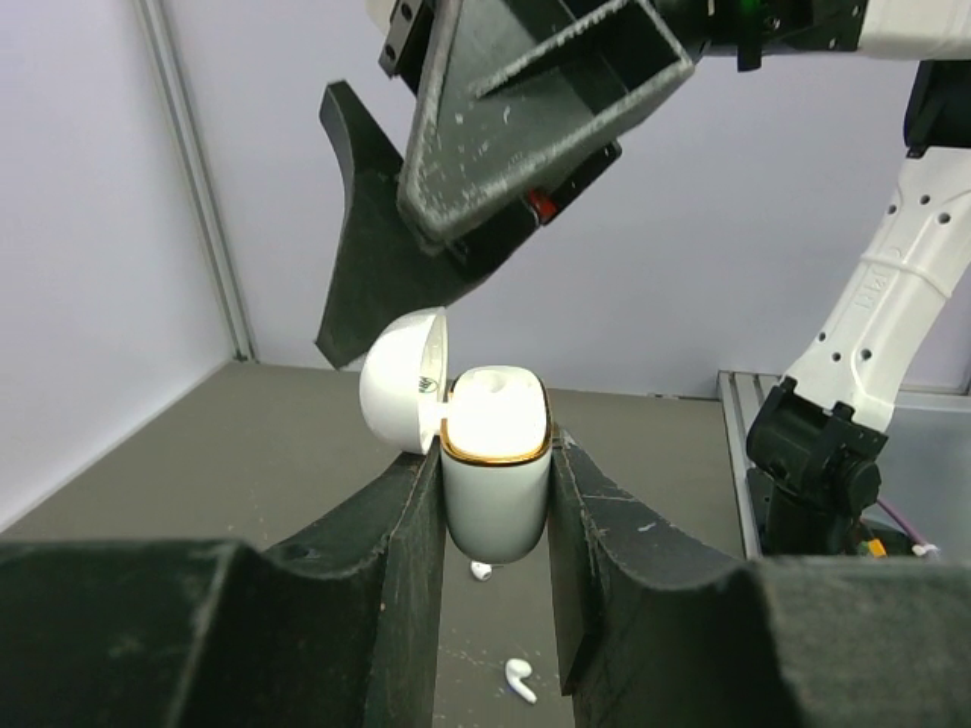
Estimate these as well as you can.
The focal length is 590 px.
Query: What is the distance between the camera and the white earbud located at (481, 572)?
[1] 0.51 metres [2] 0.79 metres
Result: [1] 0.51 metres
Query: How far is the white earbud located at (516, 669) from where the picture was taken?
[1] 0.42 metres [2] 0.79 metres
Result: [1] 0.42 metres
